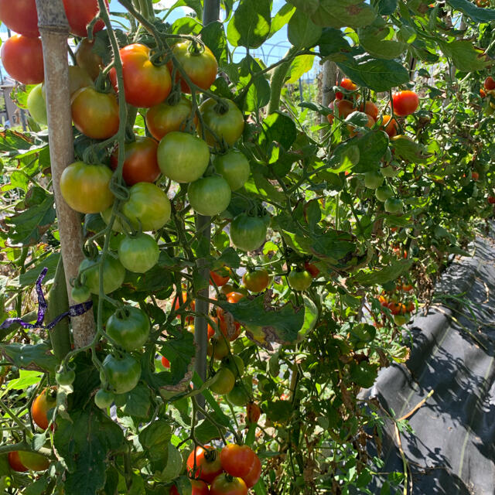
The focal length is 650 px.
The breadth of the green leaf near (267, 319) is about 4.7 centimeters.
Measured across, the green tomato near (182, 157) comes to 4.1 centimeters.
Width-wise, the ripening tomato near (141, 77) comes in at 5.1 centimeters.
A gripper closing on the cluster of tomatoes near (398, 303) needs an opening of about 8.4 centimeters.
Between the green tomato near (182, 157) and the green leaf near (267, 319), the one that comes first in depth is the green tomato.
